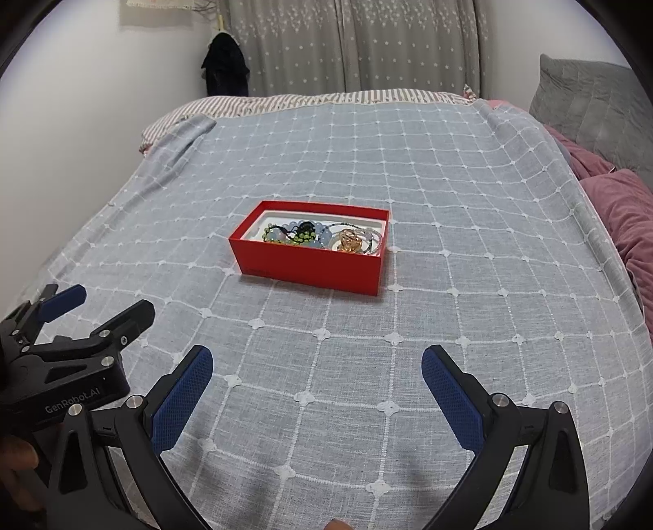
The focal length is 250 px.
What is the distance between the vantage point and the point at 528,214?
329 millimetres

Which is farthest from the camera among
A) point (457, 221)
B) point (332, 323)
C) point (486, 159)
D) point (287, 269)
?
point (486, 159)

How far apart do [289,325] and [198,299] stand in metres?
0.130

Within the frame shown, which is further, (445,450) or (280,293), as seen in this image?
(280,293)

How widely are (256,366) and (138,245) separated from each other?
391 mm

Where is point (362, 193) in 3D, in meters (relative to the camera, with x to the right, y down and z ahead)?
(0.080, -0.151, 0.444)

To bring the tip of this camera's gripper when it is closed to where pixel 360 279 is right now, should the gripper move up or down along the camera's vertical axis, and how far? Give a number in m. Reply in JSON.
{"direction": "up", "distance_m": 0.033}

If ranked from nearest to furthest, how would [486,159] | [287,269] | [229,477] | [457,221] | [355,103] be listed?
1. [229,477]
2. [287,269]
3. [457,221]
4. [486,159]
5. [355,103]

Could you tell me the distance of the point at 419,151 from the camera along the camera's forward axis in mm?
542

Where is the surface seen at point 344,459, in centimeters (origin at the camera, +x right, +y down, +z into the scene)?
(1.9, 14.2, 15.4)

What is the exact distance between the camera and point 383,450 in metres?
0.156

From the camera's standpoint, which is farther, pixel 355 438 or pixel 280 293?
pixel 280 293

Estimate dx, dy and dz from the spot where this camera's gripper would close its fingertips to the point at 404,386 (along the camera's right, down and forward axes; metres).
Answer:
(0.073, 0.060, 0.064)

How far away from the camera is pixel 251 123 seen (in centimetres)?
76.8

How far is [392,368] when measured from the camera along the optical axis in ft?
0.682

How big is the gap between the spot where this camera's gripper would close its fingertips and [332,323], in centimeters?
12.4

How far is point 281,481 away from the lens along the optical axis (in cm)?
14.3

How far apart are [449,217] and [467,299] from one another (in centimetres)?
17.3

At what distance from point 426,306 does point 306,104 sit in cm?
83.7

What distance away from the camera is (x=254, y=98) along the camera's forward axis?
83.2cm

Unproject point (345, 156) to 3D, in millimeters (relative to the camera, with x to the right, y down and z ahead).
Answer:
(66, -303, 586)

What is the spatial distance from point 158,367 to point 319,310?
0.194 m

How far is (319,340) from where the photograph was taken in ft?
0.784

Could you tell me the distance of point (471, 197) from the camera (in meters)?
0.402

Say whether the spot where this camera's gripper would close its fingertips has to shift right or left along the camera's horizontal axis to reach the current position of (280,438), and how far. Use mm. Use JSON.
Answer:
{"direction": "left", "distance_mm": 33}

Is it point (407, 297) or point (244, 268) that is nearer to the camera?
point (407, 297)

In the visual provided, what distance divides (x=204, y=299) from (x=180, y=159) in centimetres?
67.9
